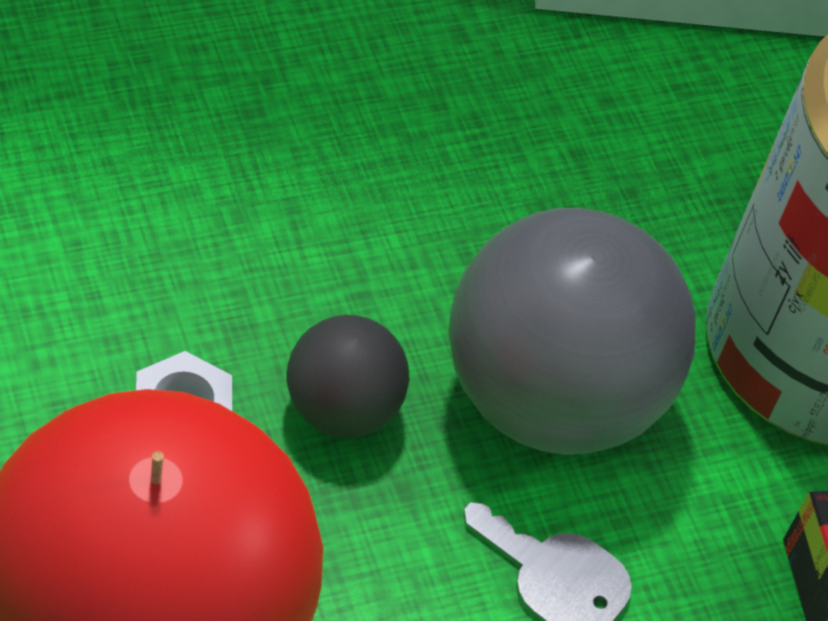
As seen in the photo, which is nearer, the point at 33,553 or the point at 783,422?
the point at 33,553

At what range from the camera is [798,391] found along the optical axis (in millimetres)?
606

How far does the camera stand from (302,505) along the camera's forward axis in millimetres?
519

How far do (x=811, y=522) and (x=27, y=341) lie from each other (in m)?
0.219

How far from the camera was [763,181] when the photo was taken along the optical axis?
0.589 m

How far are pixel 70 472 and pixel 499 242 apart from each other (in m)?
0.141

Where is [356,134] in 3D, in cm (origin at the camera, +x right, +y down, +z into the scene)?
(-1.7, -5.4, 66.8)

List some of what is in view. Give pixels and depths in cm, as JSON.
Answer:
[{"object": "key", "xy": [556, 571], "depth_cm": 58.5}]

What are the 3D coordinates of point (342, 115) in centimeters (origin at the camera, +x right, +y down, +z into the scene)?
(-2.2, -6.0, 67.2)

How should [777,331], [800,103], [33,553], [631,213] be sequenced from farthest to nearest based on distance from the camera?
[631,213]
[777,331]
[800,103]
[33,553]

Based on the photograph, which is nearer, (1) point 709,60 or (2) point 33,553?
(2) point 33,553

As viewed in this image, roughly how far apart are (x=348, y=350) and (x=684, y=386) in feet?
0.353

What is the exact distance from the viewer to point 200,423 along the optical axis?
514mm

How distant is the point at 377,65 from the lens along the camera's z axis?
686mm

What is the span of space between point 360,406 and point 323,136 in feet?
0.380

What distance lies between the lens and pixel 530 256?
570mm

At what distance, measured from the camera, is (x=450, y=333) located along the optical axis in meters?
0.590

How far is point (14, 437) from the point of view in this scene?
1.934ft
